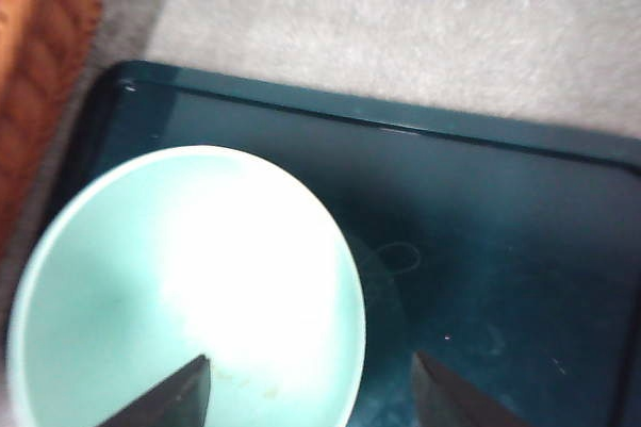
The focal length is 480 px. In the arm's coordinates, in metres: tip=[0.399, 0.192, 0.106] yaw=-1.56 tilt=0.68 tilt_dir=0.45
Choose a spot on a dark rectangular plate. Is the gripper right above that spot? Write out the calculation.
Dark rectangular plate: pixel (493, 229)
Where the gripper would land: (367, 370)
Error right in the picture ≈ 0.050 m
Error up in the picture ≈ 0.053 m
Picture right, in the arm's axes = (cos(yaw), sin(yaw)) = (cos(-1.56), sin(-1.56)) = (0.011, -1.000)
Picture up, in the arm's axes = (-sin(yaw), cos(yaw)) = (1.000, 0.011)
Move = error right · picture right + error up · picture up = 0.050 · (0.011, -1.000) + 0.053 · (1.000, 0.011) = (0.054, -0.049) m
New position = tip + move = (0.399, 0.192) + (0.054, -0.049) = (0.453, 0.143) m
Length of the move = √(0.054² + (-0.049)²) = 0.073 m
Lined up (within 0.02 m)? 0.073 ≥ 0.02, so no
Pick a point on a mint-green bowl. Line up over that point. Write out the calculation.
Mint-green bowl: pixel (195, 250)
Where the gripper would land: (367, 370)
Error right in the picture ≈ -0.069 m
Error up in the picture ≈ 0.049 m
Picture right, in the arm's axes = (cos(yaw), sin(yaw)) = (cos(-1.56), sin(-1.56)) = (0.011, -1.000)
Picture up, in the arm's axes = (-sin(yaw), cos(yaw)) = (1.000, 0.011)
Move = error right · picture right + error up · picture up = -0.069 · (0.011, -1.000) + 0.049 · (1.000, 0.011) = (0.048, 0.070) m
New position = tip + move = (0.399, 0.192) + (0.048, 0.070) = (0.447, 0.262) m
Length of the move = √(0.048² + 0.070²) = 0.085 m
Lined up to begin with (within 0.02 m)? 0.085 ≥ 0.02, so no
